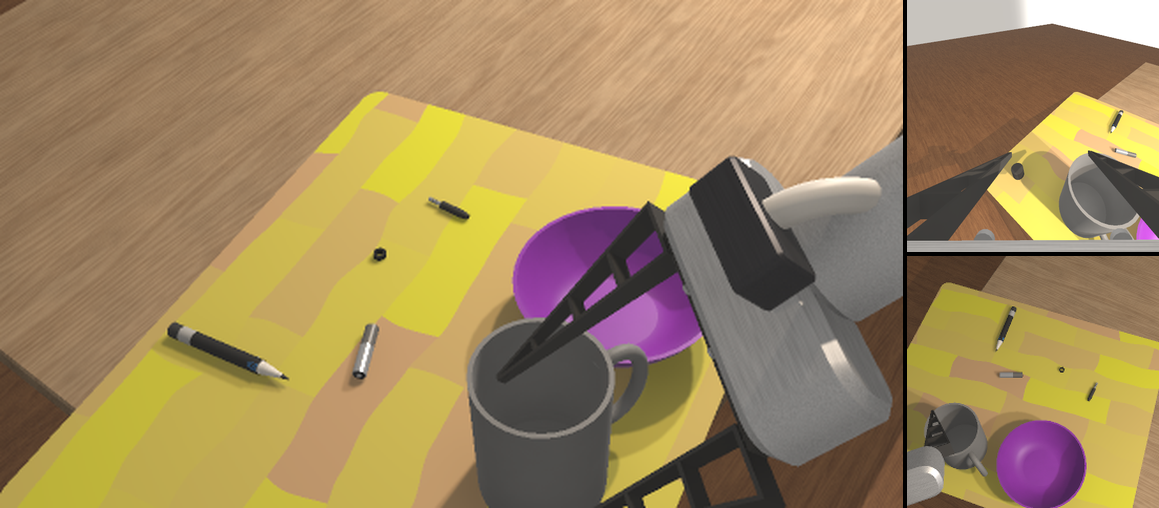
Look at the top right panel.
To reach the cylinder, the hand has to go left.
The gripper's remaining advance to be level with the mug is 79 mm.
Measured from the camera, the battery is 307 mm away.
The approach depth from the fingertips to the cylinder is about 89 mm.
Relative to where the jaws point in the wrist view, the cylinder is 59 mm down.
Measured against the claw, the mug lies right.
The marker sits 296 mm from the gripper's fingertips.
